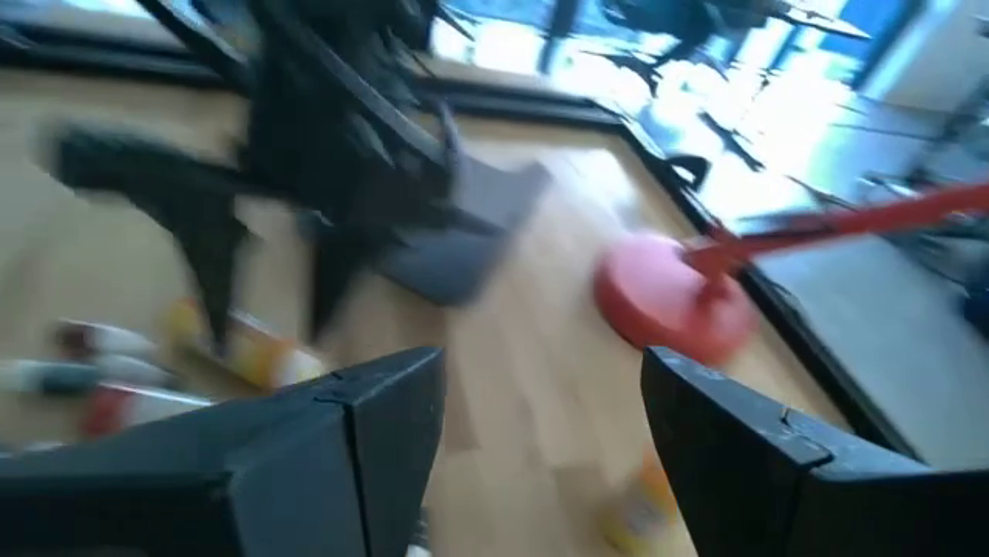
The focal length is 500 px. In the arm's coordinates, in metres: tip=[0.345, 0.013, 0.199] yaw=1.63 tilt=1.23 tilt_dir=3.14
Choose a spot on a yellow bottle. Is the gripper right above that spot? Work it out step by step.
Yellow bottle: pixel (269, 362)
Going straight down, the gripper lands: below the picture
Error right in the picture: about -0.120 m
Error up in the picture: about 0.120 m
Picture right, in the arm's axes = (cos(yaw), sin(yaw)) = (cos(1.63), sin(1.63)) = (-0.059, 0.998)
Picture up, in the arm's axes = (-sin(yaw), cos(yaw)) = (-0.998, -0.059)
Move = error right * picture right + error up * picture up = -0.120 * (-0.059, 0.998) + 0.120 * (-0.998, -0.059) = (-0.113, -0.127) m
Goal = tip + move = (0.345, 0.013) + (-0.113, -0.127) = (0.232, -0.114) m
Length of the move = sqrt((-0.113)^2 + (-0.127)^2) = 0.170 m
Lined up (within 0.02 m)? 0.170 >= 0.02, so no
